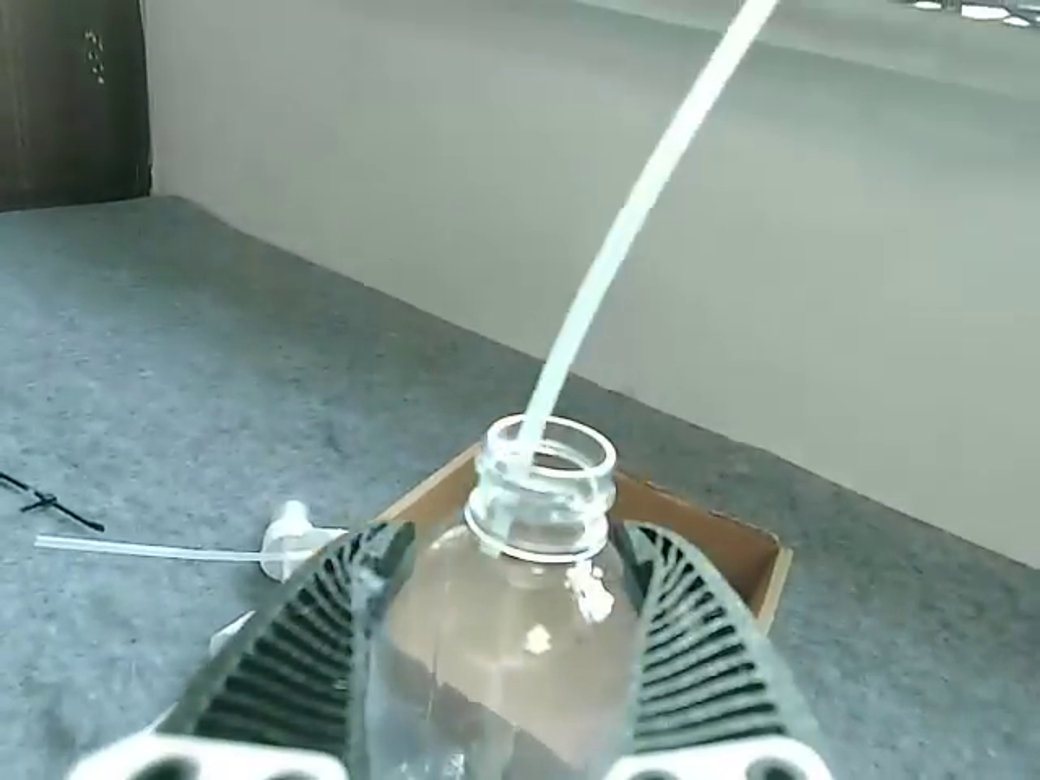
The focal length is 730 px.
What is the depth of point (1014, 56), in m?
0.330
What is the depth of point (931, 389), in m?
0.429
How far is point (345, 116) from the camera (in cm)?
57.9
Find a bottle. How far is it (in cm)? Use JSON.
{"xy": [504, 642], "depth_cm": 10.0}
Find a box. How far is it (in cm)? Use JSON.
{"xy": [753, 559], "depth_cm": 34.3}
